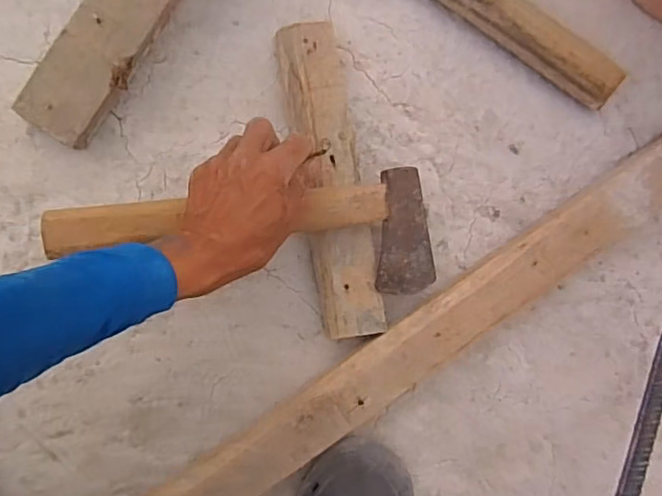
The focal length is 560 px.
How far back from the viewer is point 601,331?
60.7 centimetres

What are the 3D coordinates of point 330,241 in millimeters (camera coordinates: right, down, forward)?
(0, -7, 536)

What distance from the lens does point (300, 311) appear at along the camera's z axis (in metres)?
0.56

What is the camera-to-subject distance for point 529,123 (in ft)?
1.98

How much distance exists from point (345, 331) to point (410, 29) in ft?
1.04

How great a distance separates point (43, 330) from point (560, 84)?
0.54 m

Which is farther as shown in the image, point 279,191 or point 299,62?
point 299,62

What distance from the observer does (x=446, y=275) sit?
22.81 inches

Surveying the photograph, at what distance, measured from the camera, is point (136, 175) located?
1.772ft

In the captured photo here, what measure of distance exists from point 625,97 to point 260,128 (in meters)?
0.43

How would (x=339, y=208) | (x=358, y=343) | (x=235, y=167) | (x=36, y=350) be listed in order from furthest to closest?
(x=358, y=343) > (x=339, y=208) > (x=235, y=167) > (x=36, y=350)

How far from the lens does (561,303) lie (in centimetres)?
59.9

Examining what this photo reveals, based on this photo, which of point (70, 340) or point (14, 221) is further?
point (14, 221)

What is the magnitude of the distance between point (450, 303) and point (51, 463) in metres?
0.40

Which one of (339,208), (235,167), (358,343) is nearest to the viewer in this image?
(235,167)

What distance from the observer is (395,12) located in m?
0.58

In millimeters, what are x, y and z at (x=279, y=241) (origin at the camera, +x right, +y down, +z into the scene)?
(-40, -5, 435)

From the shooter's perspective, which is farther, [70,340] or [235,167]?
[235,167]

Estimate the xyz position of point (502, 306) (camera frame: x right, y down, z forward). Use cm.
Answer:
(16.6, 5.7, 54.8)

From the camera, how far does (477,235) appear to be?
58.6 cm

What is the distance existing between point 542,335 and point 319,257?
0.835 ft

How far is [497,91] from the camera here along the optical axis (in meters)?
0.60

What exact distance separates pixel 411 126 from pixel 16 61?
0.39 metres
